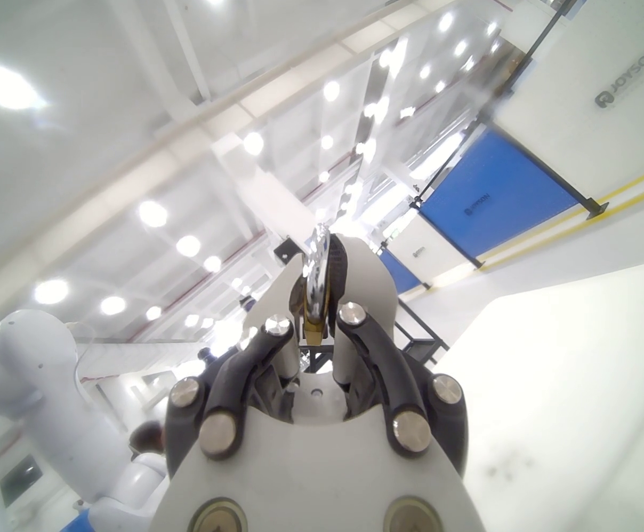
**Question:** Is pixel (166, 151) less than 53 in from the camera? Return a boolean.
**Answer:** false

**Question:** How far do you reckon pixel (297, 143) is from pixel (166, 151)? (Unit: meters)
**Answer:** approximately 1.937 m

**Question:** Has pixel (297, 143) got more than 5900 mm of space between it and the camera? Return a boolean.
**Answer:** false

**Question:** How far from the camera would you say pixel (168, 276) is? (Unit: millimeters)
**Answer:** approximately 4343 mm

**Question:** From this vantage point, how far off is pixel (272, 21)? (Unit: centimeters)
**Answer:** approximately 252.9 cm

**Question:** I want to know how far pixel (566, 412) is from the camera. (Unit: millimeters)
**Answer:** approximately 268 mm

